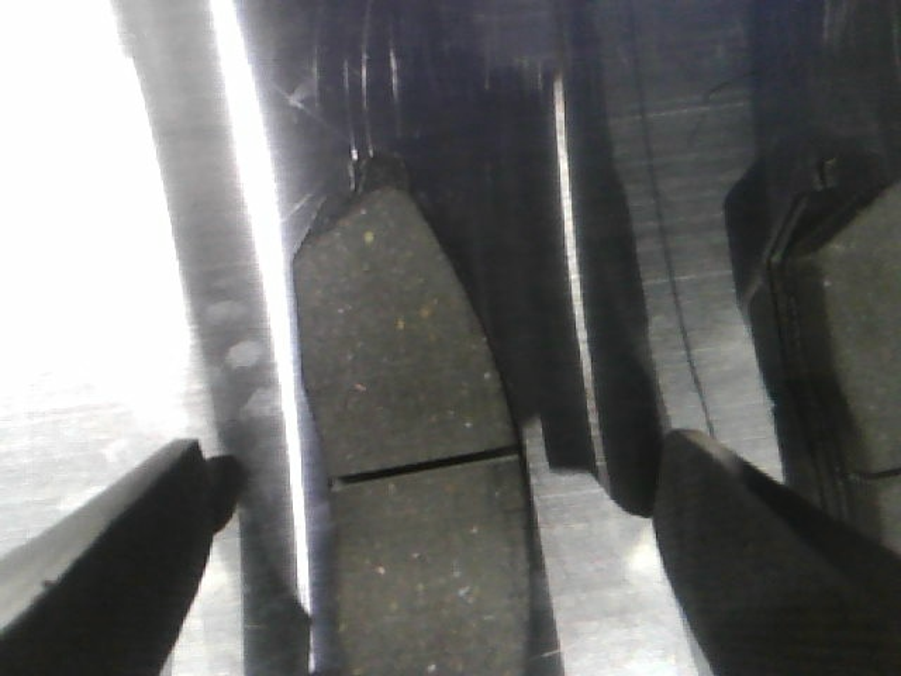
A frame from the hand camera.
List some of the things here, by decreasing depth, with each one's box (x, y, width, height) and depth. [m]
1. dark gray brake pad: [769, 186, 132, 365], 0.119 m
2. dark gray brake pad: [294, 186, 252, 489], 0.114 m
3. dark gray brake pad: [653, 432, 248, 244], 0.084 m
4. dark gray brake pad: [0, 441, 239, 235], 0.082 m

